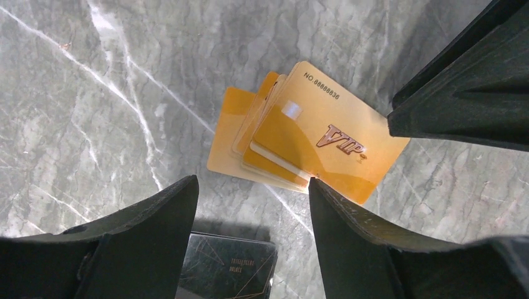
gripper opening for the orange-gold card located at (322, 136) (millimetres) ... 58
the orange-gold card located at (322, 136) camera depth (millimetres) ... 163
